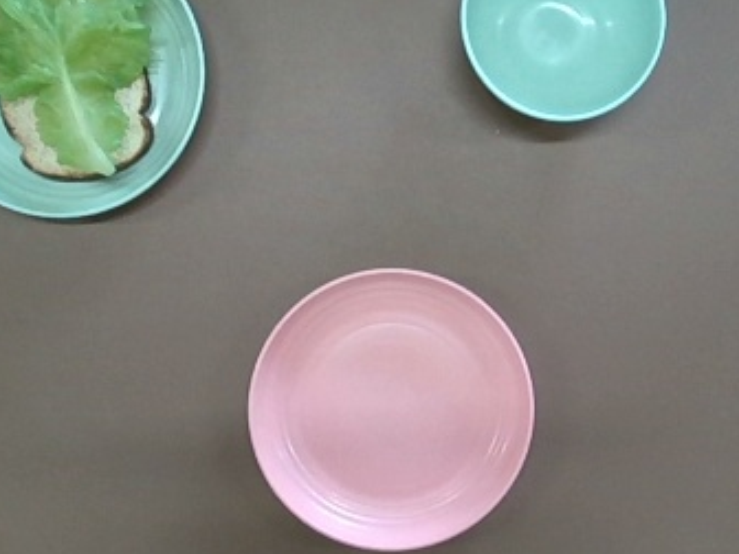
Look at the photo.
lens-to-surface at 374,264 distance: 616 mm
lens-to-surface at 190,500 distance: 622 mm
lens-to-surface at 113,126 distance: 589 mm
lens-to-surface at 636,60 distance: 572 mm
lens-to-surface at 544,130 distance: 610 mm
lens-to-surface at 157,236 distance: 618 mm
